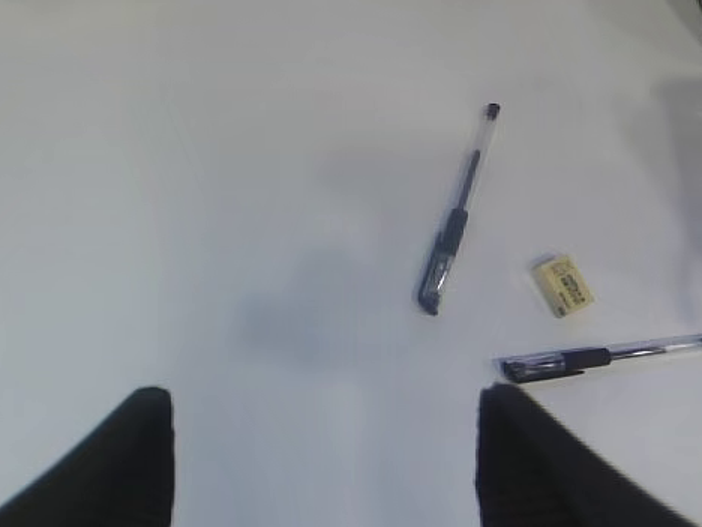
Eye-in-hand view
the pens seen at x=452, y=216 camera depth - 433 mm
the surface at x=35, y=517 distance from viewpoint - 80 mm
the surface at x=672, y=340 distance to camera - 463 mm
closer to camera (the surface at x=450, y=252 vs the surface at x=44, y=367) - the surface at x=44, y=367
the surface at x=501, y=443 distance from lens - 107 mm
lens-to-surface at x=455, y=520 distance - 383 mm
estimated depth of the surface at x=357, y=409 - 384 mm
